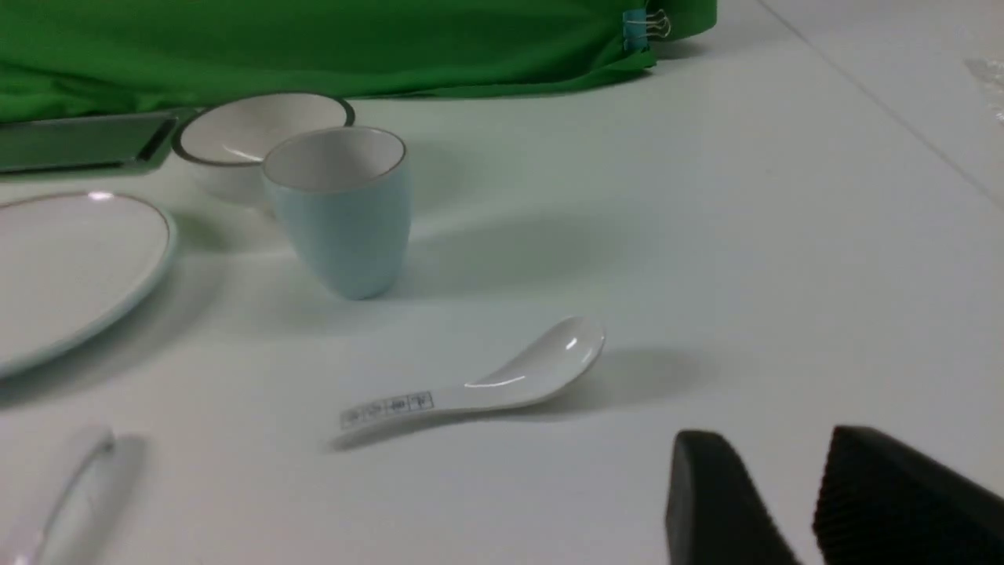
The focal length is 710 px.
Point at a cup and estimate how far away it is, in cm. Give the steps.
Pixel: (332, 169)
Endpoints: (330, 128), (350, 298)
Size in pixels = √((350 − 330)² + (298 − 128)²) = 171 px
Real size ≈ 9.2 cm
Distance = focal length × real size ÷ size in pixels = 710 × 9.2 ÷ 171 = 38.2 cm
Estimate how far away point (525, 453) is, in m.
0.300
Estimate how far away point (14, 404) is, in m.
0.343
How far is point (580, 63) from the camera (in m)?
0.615
